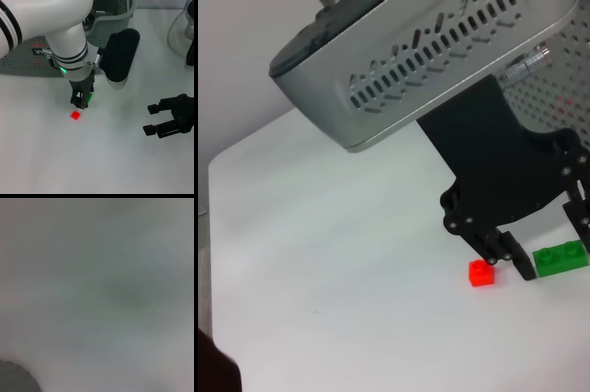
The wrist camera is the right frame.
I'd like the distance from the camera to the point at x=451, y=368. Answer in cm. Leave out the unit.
30.6
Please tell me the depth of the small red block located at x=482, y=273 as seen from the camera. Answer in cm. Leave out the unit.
33.8
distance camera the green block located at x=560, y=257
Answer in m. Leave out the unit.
0.324
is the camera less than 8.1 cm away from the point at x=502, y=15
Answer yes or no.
no
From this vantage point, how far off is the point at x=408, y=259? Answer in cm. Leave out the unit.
39.3
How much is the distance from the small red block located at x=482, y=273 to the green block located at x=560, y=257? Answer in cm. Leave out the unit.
5.1
